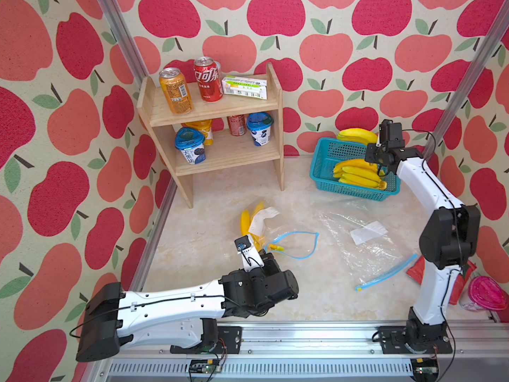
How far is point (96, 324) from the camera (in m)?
0.46
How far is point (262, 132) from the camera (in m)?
0.93
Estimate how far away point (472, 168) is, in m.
0.96
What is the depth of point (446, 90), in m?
1.00
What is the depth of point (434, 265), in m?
0.57
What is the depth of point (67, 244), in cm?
64.3
